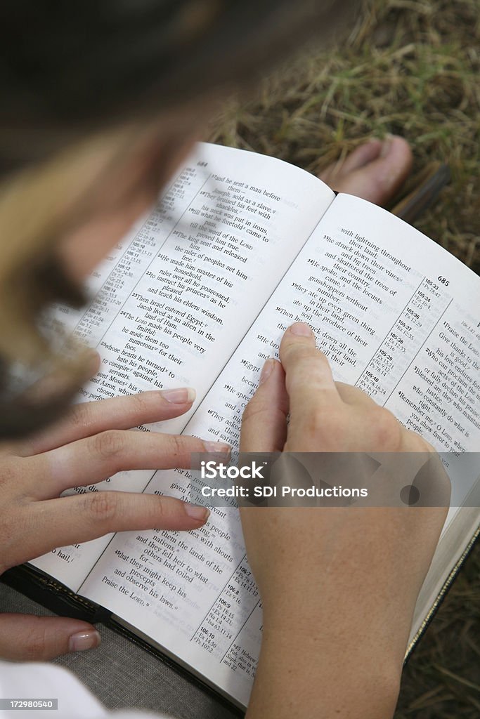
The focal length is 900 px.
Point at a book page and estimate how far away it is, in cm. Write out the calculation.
Pixel: (187, 291)
Endpoints: (36, 564), (266, 157)
Size in pixels = √((266 - 36)² + (564 - 157)²) = 467 px
Physical size ≈ 20.0 cm
Depth = focal length × physical size / size in pixels = 900 × 20.0 / 467 = 38.5 cm
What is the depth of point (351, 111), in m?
0.530
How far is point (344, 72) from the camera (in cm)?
53.5
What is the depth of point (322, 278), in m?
0.377
